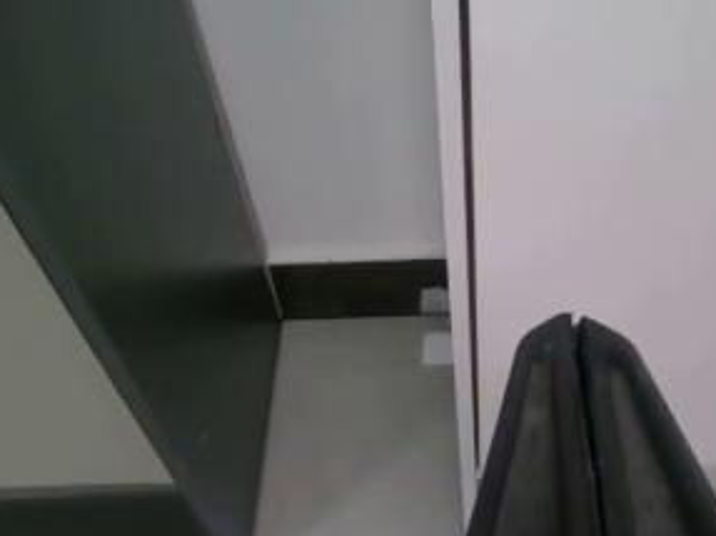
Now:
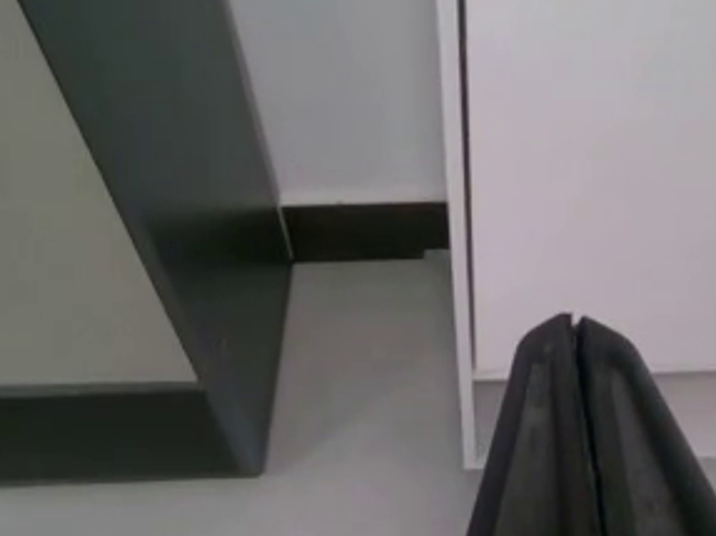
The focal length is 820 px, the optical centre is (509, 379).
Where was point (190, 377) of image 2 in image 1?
[166, 478]
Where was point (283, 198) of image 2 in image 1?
[270, 256]
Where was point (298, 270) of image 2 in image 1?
[288, 331]
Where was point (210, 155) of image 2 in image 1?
[187, 232]
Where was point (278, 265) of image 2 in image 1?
[266, 323]
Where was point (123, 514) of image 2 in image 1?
out of view
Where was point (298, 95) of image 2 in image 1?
[285, 153]
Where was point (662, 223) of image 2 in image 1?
[691, 326]
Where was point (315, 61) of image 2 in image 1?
[303, 117]
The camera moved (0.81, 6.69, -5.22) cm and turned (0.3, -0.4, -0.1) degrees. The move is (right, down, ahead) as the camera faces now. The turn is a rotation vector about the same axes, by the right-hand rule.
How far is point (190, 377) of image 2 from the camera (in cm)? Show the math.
Same point in image 1: (166, 478)
Lens distortion: small
Corrected for the turn = (166, 478) rotated by (-0.3, 0.4, 0.1) degrees = (172, 481)
Shift in y = 481 - 377 = 104 px
Pixels from centre = 481 - 379 = 102 px
Depth = (focal length * move down - pixels from centre * move ahead) / shift = (820 * 6.69 - 102 * (-5.22)) / 104 = (5485.8 - (-532.44)) / 104 = 6018.24 / 104 = 57.9 cm
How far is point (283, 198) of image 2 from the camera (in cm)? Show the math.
Same point in image 1: (270, 256)
Lens distortion: small
Corrected for the turn = (270, 256) rotated by (-0.3, 0.4, 0.1) degrees = (277, 260)
Shift in y = 260 - 198 = 62 px
Pixels from centre = 260 - 379 = -119 px
Depth = (focal length * move down - pixels from centre * move ahead) / shift = (820 * 6.69 - (-119) * (-5.22)) / 62 = (5485.8 - 621.18) / 62 = 4864.62 / 62 = 78.5 cm
